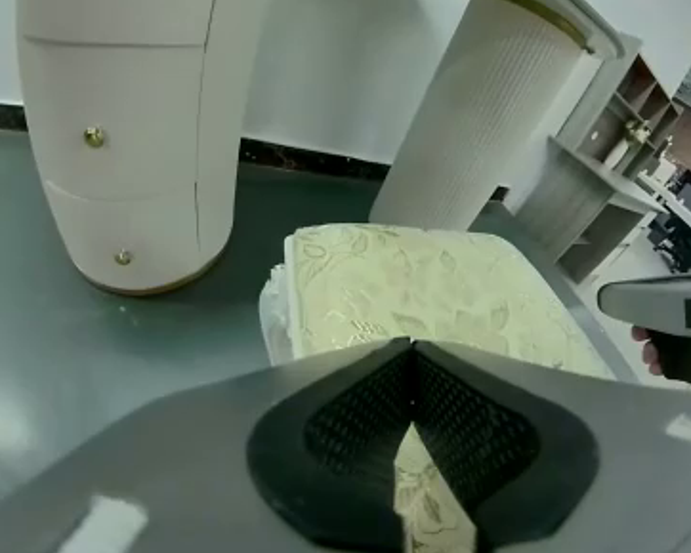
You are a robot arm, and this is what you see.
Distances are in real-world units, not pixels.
d(the point at (294, 254), the point at (352, 300)): 6 cm
camera distance the point at (504, 132) minus the point at (352, 300): 32 cm
distance camera to the point at (535, 31): 32 cm
the point at (611, 94) camera range: 74 cm
line length the point at (611, 94) to the point at (357, 288): 147 cm
the point at (380, 168) minus the point at (294, 254) depth: 84 cm
the point at (357, 288) depth estimate: 19 cm
